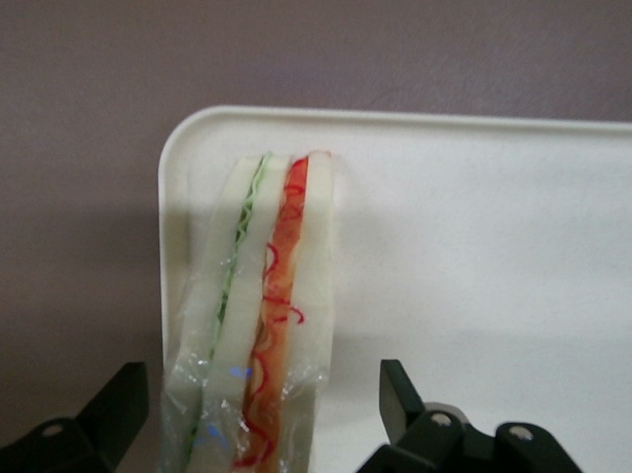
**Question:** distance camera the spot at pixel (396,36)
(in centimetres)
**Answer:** Estimated at 19.4cm.

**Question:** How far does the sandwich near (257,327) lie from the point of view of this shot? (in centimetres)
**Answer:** Estimated at 14.7cm.

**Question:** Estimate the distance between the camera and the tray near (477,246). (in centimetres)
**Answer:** About 20.5cm from the camera.

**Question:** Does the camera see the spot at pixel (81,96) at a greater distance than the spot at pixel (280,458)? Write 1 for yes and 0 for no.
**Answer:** 1

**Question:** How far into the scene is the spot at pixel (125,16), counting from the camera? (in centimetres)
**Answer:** 20.1cm.

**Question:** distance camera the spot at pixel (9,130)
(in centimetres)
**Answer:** That's 21.4cm.

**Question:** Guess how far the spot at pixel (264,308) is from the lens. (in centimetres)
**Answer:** 15.3cm from the camera.

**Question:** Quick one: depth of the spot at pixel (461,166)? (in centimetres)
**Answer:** 20.0cm, roughly.

